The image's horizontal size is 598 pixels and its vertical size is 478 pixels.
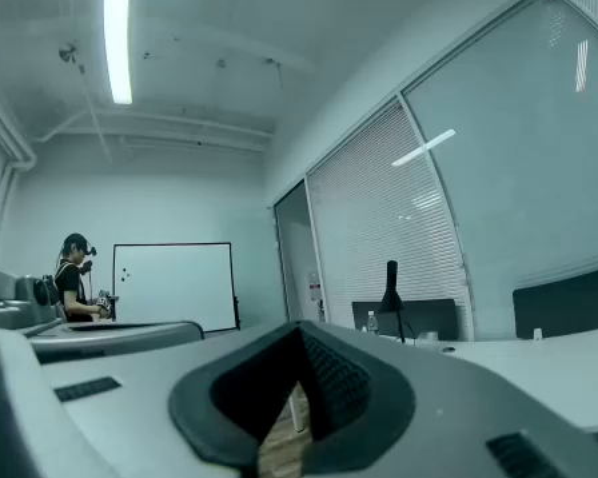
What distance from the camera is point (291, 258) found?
2.582m

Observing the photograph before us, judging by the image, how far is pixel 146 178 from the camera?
2274 mm

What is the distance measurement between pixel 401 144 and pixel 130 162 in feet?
10.496

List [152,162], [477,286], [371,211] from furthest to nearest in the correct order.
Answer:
[152,162] → [371,211] → [477,286]

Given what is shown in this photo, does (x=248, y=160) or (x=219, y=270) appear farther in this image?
(x=248, y=160)

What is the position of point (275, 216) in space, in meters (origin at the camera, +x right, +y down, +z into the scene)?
(-0.334, -0.313, 2.848)

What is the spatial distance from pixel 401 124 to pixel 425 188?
482 mm

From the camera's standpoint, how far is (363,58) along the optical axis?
128.7cm

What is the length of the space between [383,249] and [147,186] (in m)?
2.854

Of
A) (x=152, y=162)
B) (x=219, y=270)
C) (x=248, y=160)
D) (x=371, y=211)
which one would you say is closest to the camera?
(x=371, y=211)

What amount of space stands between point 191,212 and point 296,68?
7.151 ft

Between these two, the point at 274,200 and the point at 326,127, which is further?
the point at 274,200

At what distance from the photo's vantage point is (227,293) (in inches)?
76.94

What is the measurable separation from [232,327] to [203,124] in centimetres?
252.7

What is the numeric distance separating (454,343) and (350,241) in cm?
102.2

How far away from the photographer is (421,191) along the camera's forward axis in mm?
1076

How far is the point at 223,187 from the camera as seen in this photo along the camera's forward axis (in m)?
2.706

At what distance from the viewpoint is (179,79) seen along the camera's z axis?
1.768 meters

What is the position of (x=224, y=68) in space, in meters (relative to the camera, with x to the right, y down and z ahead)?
(-0.863, -1.926, 1.792)

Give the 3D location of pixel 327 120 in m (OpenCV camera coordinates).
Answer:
(0.271, -1.131, 1.738)

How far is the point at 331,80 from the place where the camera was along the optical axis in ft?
5.404

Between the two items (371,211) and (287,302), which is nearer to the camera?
(371,211)

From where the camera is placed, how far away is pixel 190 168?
2567 mm
